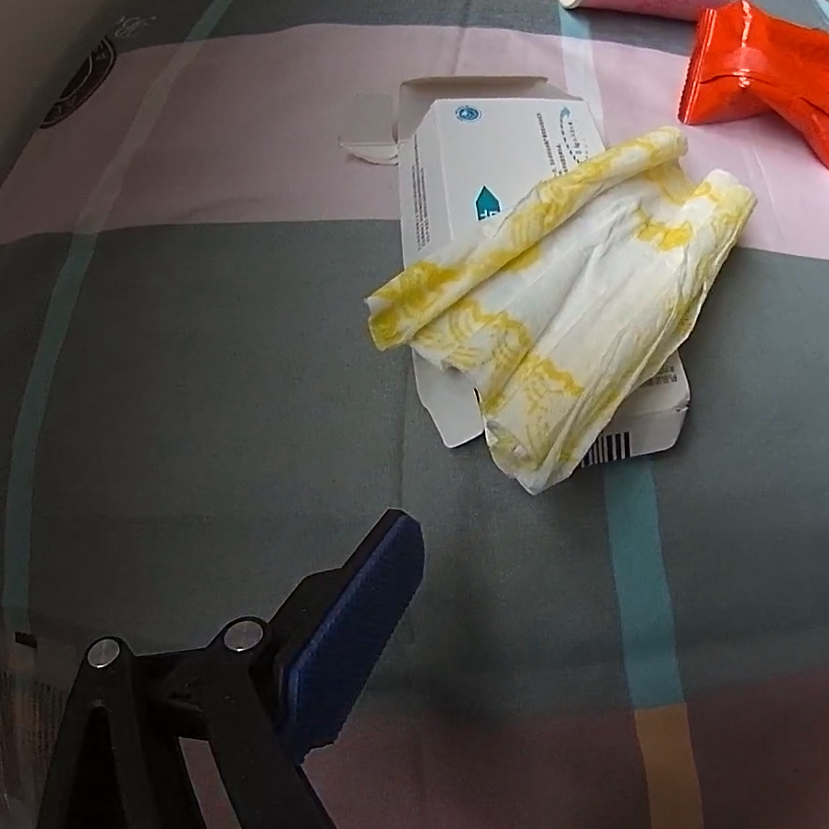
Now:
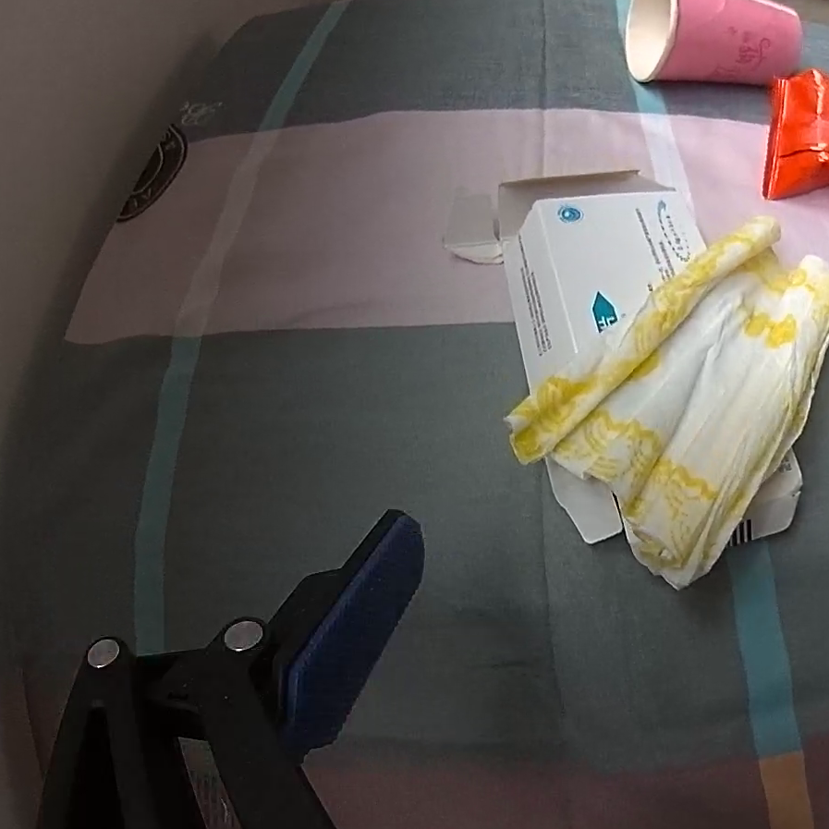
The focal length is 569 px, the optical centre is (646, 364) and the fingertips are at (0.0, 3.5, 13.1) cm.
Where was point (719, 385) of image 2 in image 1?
[601, 284]
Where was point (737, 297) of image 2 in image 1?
[632, 201]
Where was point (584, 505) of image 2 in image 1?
[447, 404]
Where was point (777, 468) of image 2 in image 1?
[657, 373]
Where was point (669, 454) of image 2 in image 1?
[538, 349]
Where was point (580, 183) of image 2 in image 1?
[484, 86]
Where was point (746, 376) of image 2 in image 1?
[630, 276]
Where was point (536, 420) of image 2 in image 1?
[397, 303]
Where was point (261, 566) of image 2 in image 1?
[127, 470]
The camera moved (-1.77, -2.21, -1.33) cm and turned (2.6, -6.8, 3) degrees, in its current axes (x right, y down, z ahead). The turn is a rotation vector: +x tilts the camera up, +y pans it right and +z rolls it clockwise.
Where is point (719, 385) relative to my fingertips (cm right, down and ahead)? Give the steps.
Match in image 1: (601, 284)
Lens distortion: small
Without the rotation = (601, 284) rotated by (-2.6, 6.8, -3) degrees = (665, 311)
Shift in y = 311 - 385 = -74 px
Pixels from centre = 311 - 364 = -53 px
Depth = (focal length * move down - pixels from centre * move ahead) / shift = (569 * (-2.21) - (-53) * (-1.33)) / (-74) = (-1257.49 - 70.49) / (-74) = -1327.98 / (-74) = 17.9 cm
Right of the camera = (x - centre x) * depth / focal length = (719 - 646) * 17.9 / 569 = 2.3 cm
Down from the camera = (y - centre y) * depth / focal length = (385 - 364) * 17.9 / 569 = 0.7 cm
Offset = (right, down, depth) - fingertips = (2.3, 0.7, 17.9) - (0.0, 3.5, 13.1) = (2.3, -2.8, 4.8) cm
Would closing now pinch that exact spot? no
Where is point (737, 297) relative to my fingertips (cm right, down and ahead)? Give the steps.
Match in image 1: (632, 201)
Lens distortion: small
Without the rotation = (632, 201) rotated by (-2.6, 6.8, -3) degrees = (692, 227)
Shift in y = 227 - 297 = -70 px
Pixels from centre = 227 - 364 = -137 px
Depth = (focal length * move down - pixels from centre * move ahead) / shift = (569 * (-2.21) - (-137) * (-1.33)) / (-70) = (-1257.49 - 182.21) / (-70) = -1439.7 / (-70) = 20.6 cm
Right of the camera = (x - centre x) * depth / focal length = (737 - 646) * 20.6 / 569 = 3.3 cm
Down from the camera = (y - centre y) * depth / focal length = (297 - 364) * 20.6 / 569 = -2.4 cm
Offset = (right, down, depth) - fingertips = (3.3, -2.4, 20.6) - (0.0, 3.5, 13.1) = (3.3, -5.9, 7.5) cm
Would closing now pinch that exact spot? no
